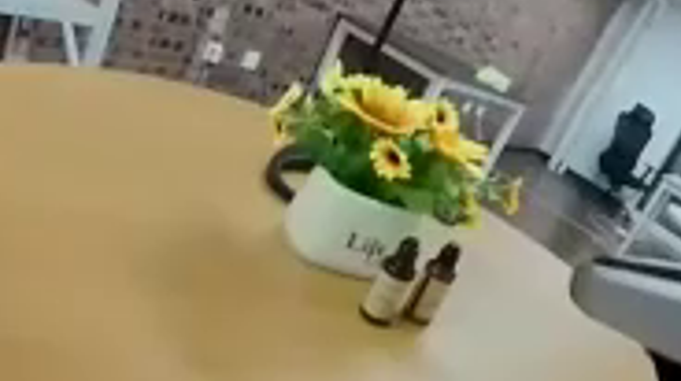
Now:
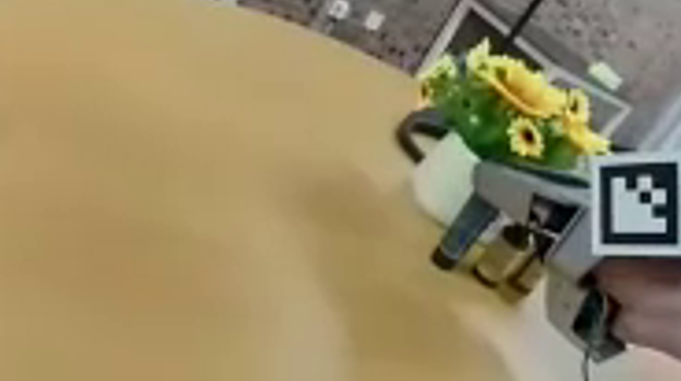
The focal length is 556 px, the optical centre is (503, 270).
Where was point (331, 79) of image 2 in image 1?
[193, 130]
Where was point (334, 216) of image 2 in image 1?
[200, 278]
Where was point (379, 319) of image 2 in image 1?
out of view
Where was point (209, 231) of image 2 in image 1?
[55, 322]
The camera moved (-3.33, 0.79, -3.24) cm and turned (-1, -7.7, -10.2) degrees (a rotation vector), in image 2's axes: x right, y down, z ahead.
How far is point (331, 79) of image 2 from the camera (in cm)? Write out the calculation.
In image 1: (193, 130)
Lens distortion: too large to triangulate
Estimated depth ≈ 68.6 cm
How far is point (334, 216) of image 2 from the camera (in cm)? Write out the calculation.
In image 1: (200, 278)
Lens distortion: too large to triangulate
Estimated depth ≈ 46.0 cm
